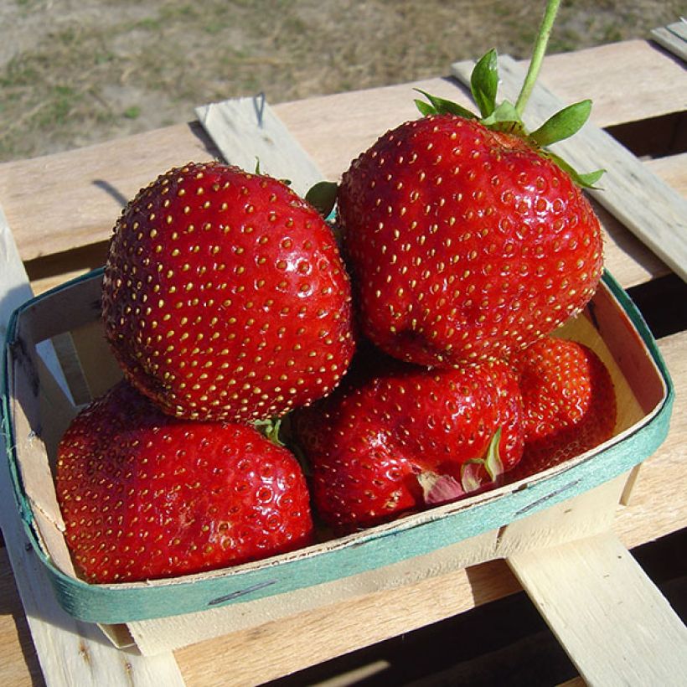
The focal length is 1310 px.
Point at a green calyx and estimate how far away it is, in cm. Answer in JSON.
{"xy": [483, 462], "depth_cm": 30.4}
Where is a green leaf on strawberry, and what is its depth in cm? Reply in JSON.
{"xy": [485, 83], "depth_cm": 30.7}
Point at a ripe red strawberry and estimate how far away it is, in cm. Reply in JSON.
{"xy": [225, 296], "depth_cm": 28.4}
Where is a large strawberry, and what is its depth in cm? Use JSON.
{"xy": [467, 232], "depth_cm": 28.6}
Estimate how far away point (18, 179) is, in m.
0.441
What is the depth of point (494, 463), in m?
0.303
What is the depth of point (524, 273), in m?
0.290
